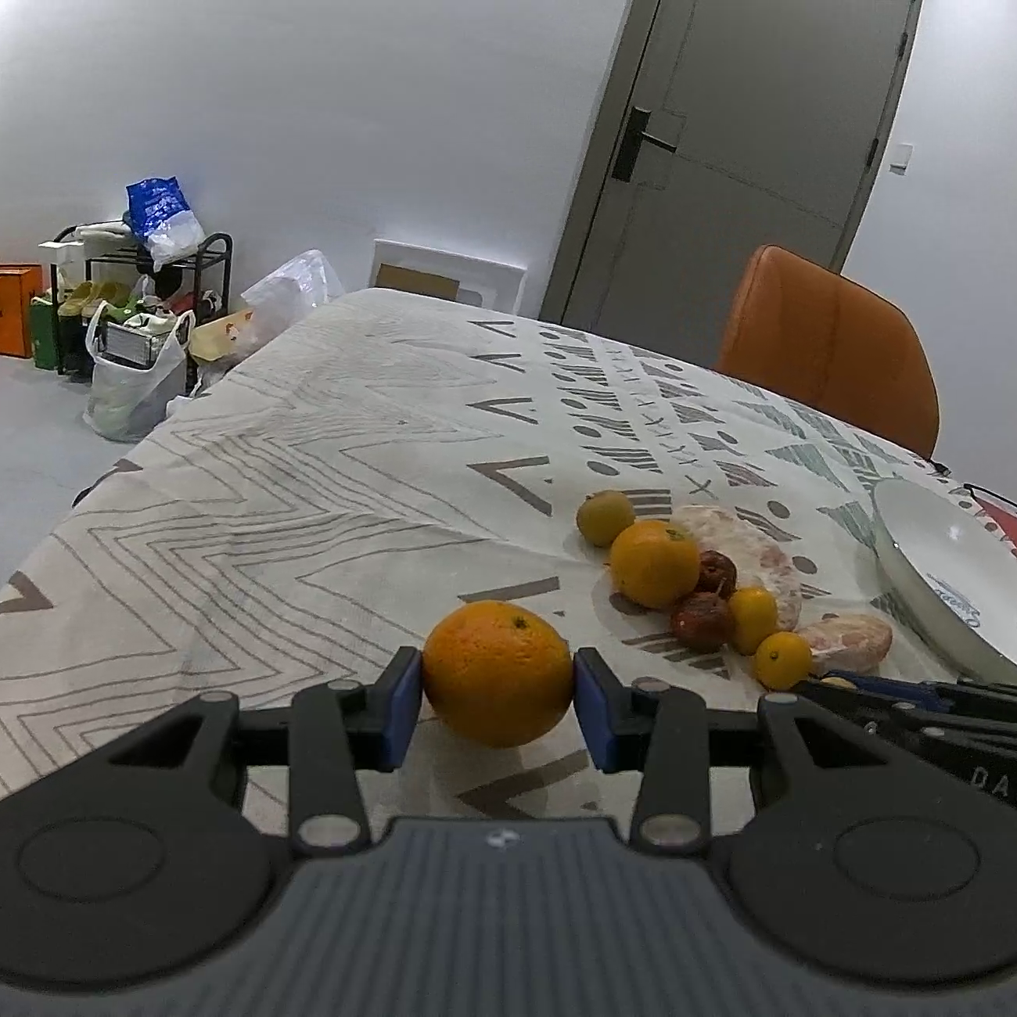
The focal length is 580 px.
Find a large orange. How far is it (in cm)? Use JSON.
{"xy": [498, 675], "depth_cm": 13.4}
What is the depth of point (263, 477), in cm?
24.6
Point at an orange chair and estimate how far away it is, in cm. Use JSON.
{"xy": [831, 349], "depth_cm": 79.6}
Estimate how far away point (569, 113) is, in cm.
133.3
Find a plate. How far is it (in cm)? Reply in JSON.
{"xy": [975, 580], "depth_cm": 33.9}
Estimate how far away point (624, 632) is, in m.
0.23
